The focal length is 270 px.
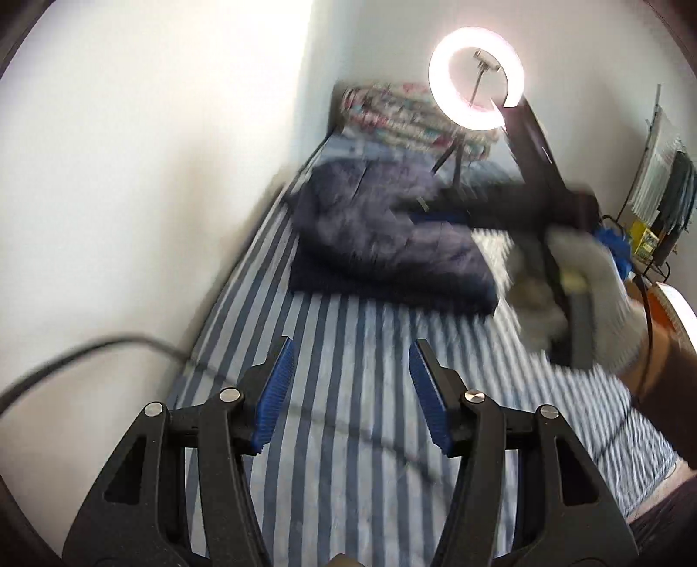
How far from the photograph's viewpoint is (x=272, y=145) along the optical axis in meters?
0.428

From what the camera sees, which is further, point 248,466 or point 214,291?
point 214,291

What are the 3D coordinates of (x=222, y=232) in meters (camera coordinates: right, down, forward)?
(-0.161, -0.055, 0.311)

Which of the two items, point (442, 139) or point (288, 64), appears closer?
point (288, 64)

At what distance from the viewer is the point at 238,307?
0.290m

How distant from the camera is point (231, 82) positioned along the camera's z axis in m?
0.213

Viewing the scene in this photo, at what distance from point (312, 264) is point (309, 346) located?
112 mm

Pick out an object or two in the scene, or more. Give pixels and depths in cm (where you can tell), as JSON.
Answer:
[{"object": "bare striped bed", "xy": [349, 436], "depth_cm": 20.6}, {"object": "ring light", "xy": [477, 79]}]

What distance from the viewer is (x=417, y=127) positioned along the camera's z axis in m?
1.038

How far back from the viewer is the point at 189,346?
248mm

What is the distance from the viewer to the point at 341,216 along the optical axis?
0.411 meters

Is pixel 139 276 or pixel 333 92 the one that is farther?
pixel 333 92

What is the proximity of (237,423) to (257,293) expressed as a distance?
10.29 inches

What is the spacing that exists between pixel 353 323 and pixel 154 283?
0.704 ft

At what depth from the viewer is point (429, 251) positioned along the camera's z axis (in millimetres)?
375

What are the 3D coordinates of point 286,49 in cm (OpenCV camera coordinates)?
(-10.5, -37.4, 31.7)

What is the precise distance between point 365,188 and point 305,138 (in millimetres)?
317

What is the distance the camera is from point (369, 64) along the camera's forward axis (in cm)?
112.3
